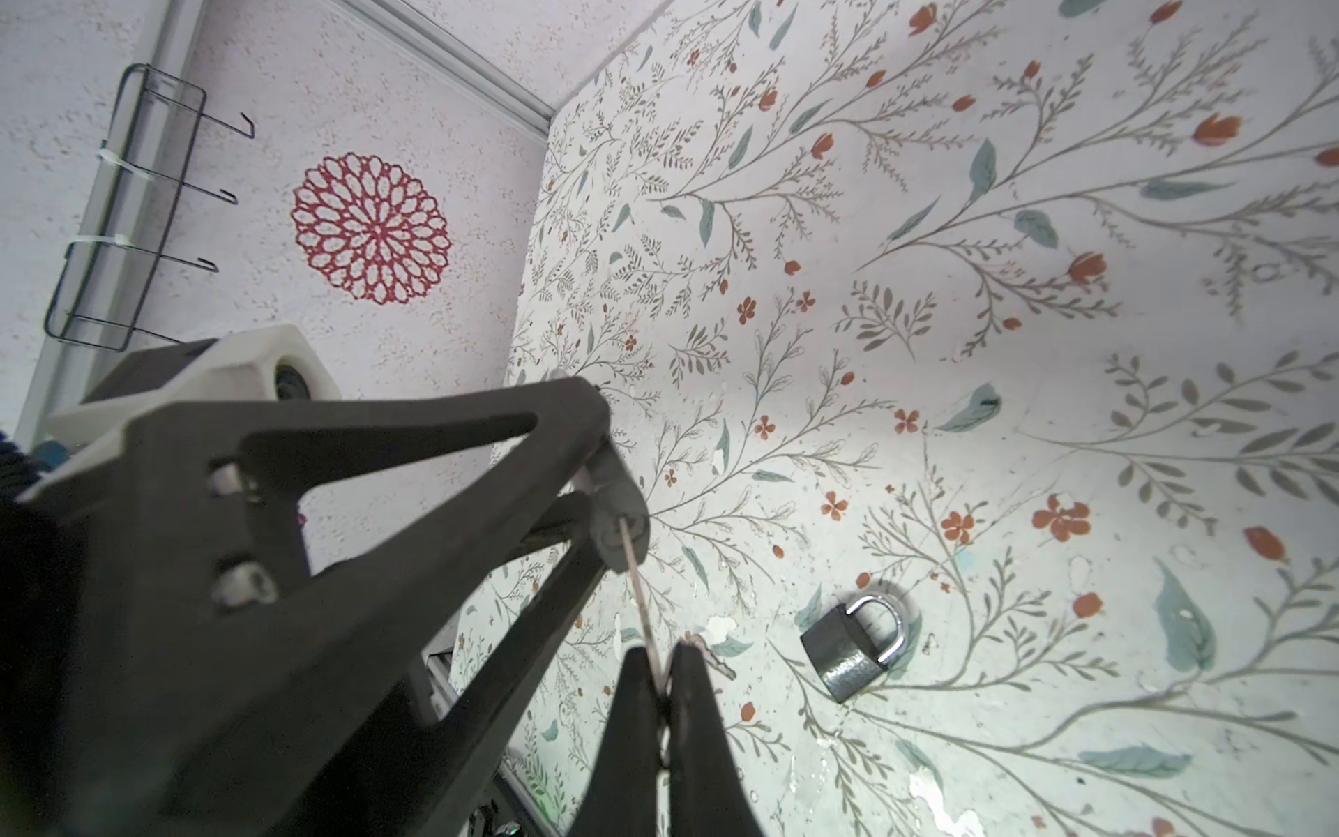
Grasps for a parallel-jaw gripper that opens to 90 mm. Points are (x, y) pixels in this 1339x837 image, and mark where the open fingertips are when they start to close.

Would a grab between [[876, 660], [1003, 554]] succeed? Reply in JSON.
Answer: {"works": false, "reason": "finger_hits_object"}

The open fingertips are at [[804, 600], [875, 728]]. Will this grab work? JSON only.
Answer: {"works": true}

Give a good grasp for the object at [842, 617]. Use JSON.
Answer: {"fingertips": [[827, 585], [904, 699]]}

